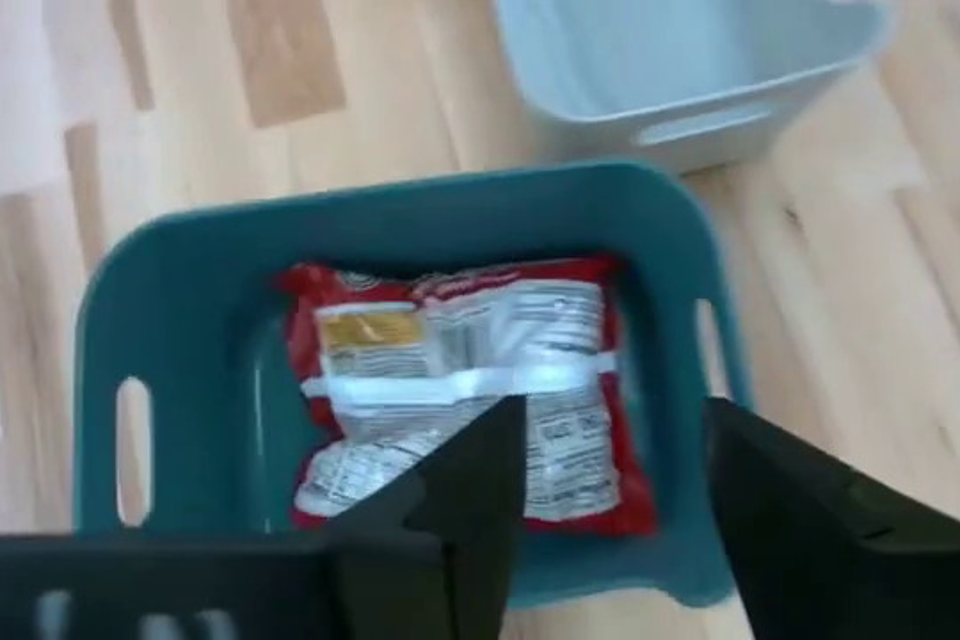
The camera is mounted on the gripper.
Depth of the teal tray at (182,285) from the viewer?
A. 4.2 inches B. 8.4 inches C. 2.1 inches
Answer: B. 8.4 inches
What left-right shift would put the TCP in line with the teal tray at (182,285)?
A. right: 6.0 inches B. left: 6.0 inches
Answer: B. left: 6.0 inches
